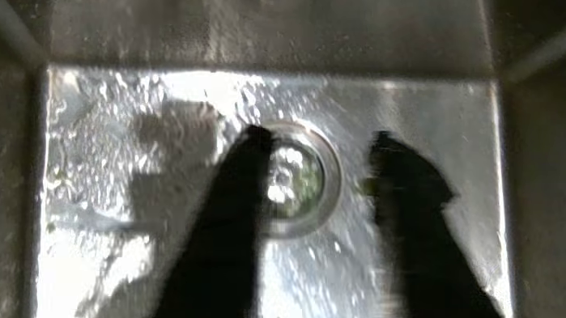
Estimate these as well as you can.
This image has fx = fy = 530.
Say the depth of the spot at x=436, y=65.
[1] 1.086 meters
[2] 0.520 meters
2
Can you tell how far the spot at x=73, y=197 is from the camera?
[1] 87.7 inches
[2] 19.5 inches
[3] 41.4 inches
2
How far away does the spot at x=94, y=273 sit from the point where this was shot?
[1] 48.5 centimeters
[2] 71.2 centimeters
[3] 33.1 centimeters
1
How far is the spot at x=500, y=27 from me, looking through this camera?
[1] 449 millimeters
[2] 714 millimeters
1
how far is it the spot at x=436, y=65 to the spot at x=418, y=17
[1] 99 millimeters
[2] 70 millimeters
1
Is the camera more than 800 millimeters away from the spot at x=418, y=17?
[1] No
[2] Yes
1
